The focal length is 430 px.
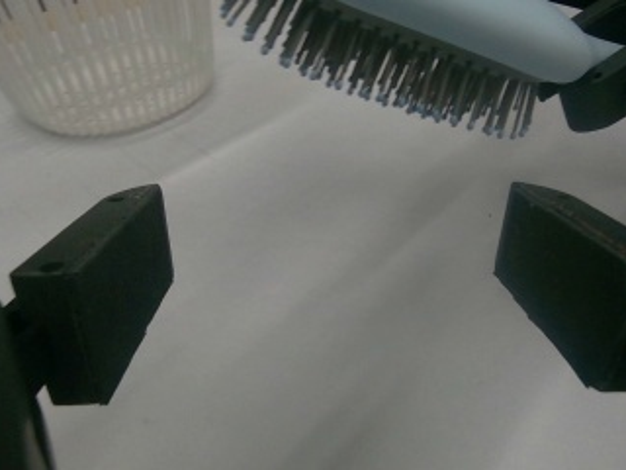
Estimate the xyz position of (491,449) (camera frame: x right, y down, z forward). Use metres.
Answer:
(0.061, 0.073, 0.143)

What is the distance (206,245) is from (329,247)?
0.189 feet

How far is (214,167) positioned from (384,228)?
100mm

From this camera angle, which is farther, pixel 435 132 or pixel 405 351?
pixel 435 132

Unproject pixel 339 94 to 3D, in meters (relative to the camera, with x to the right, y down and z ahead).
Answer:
(0.018, -0.098, 0.296)

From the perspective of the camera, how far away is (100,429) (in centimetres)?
14.2

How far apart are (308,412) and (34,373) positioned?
0.336ft

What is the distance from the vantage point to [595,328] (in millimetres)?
74

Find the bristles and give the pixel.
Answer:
(390,67)

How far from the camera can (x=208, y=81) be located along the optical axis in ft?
0.920

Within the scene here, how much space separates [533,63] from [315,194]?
0.120 metres

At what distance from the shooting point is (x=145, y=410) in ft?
0.483

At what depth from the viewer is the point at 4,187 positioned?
0.717ft

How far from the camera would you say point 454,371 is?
0.162 metres

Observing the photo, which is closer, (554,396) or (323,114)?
(554,396)

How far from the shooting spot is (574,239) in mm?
77

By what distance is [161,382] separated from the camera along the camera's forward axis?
154 mm

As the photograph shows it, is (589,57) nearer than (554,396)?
Yes
